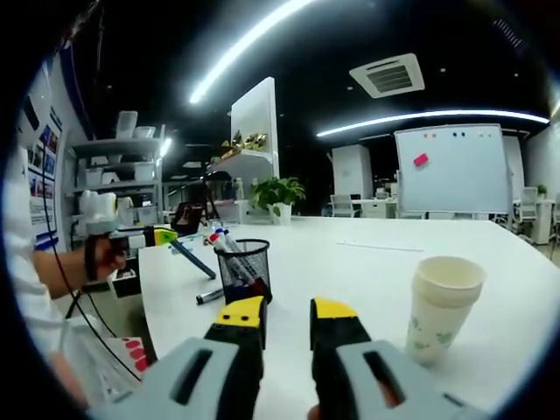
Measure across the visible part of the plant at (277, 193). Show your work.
Actual size ≈ 30.5 cm
Endpoints: (259, 206), (297, 180)
Size in the image = √((297 - 259)² + (206 - 180)²) = 46 px
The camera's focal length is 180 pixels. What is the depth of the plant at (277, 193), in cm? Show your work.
Depth = focal length · actual size / size in the image = 180 · 30.5 / 46 = 119.3 cm
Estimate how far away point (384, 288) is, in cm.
27.2
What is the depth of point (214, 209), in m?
1.210
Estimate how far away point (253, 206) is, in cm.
129.3
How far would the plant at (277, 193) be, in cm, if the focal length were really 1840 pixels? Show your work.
Depth = focal length · actual size / size in the image = 1840 · 30.5 / 46 = 1220.0 cm
